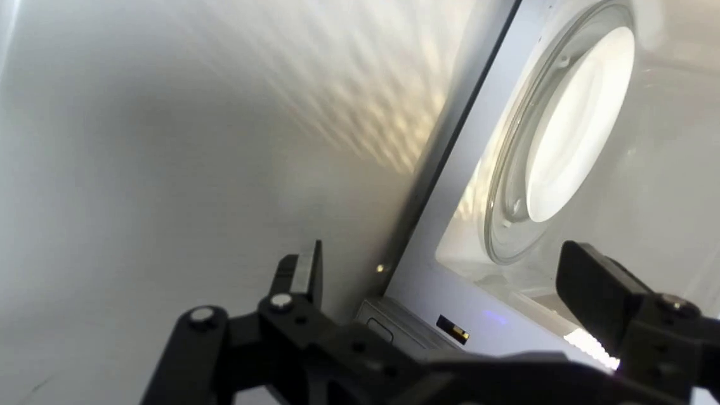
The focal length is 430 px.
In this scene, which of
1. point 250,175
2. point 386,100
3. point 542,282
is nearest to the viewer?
point 250,175

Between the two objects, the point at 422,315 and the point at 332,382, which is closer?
the point at 332,382

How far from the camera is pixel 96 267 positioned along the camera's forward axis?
20.7 cm

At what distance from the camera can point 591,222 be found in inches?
21.71

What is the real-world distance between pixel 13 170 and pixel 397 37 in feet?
0.724

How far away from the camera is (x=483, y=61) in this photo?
1.193ft

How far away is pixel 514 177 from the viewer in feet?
1.280

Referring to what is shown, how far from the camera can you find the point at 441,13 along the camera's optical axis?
0.306 metres

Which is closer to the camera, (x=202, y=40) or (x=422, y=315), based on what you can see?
(x=202, y=40)

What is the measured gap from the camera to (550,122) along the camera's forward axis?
35.4 cm

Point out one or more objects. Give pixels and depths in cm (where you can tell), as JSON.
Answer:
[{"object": "glass turntable", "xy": [504, 234]}, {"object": "white round dish", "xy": [581, 126], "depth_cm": 45.6}]

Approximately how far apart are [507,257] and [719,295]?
9.01 inches

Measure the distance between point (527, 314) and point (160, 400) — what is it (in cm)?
29.6

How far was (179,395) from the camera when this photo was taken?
0.263 feet

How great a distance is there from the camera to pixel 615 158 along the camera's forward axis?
1.781 ft

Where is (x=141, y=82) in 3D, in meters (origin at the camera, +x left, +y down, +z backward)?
(0.095, -0.053, -0.188)

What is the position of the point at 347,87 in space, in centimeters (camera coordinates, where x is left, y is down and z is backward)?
(0.8, -7.3, -27.2)

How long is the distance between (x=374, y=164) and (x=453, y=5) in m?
0.127
